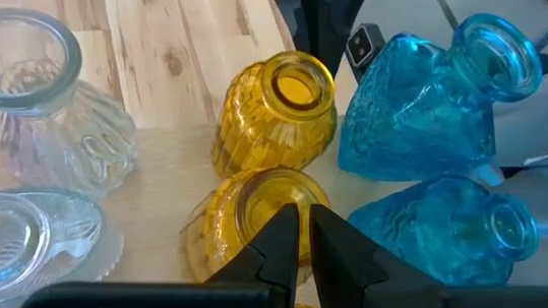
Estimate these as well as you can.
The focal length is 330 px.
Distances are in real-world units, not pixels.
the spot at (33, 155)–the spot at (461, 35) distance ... 19.5 cm
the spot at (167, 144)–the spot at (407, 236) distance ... 15.9 cm
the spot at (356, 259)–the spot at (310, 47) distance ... 15.7 cm
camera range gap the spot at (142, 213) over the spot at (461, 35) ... 4.7 cm
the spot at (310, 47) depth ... 19.8 cm
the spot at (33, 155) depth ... 12.9 cm
